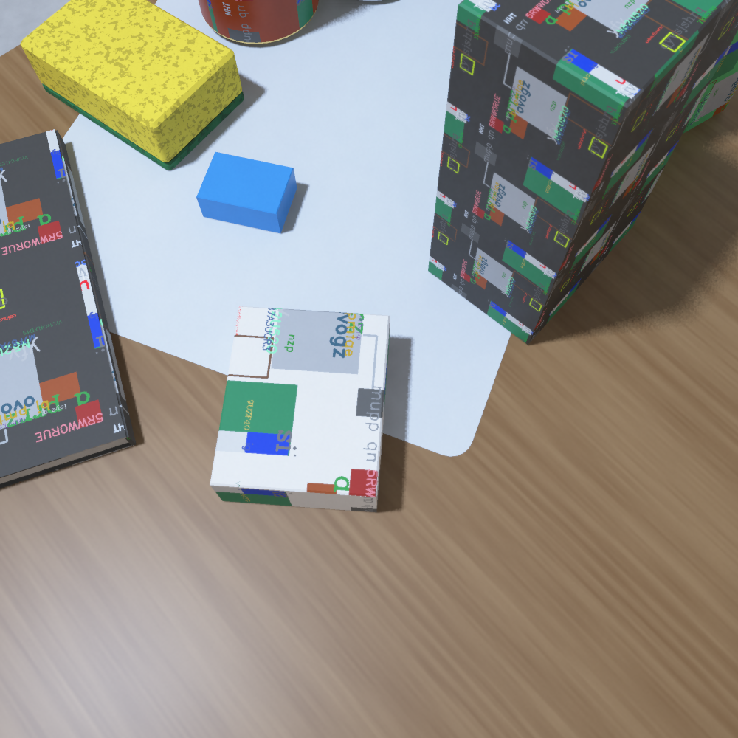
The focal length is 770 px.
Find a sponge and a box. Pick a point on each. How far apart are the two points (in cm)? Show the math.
Sponge: pixel (136, 74), depth ≈ 41.1 cm
Box: pixel (303, 409), depth ≈ 34.1 cm
Difference in the image plane ≈ 20.0 cm
Depth difference = 41.1 - 34.1 = 7.0 cm
Straight-line distance = √(difference in the image plane² + depth difference²) = √(20.0² + 7.0²) = 21.2 cm
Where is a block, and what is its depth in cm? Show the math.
Position in the image: (247, 192)
Edges: (202, 182), (292, 201)
Size in the image = √((292 - 202)² + (201 - 182)²) = 92 px
Physical size ≈ 4.8 cm
Distance = focal length × physical size / size in the image = 770 × 4.8 / 92 = 40.2 cm
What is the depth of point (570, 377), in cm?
37.9
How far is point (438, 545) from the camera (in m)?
0.347
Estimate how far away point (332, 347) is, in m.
0.353
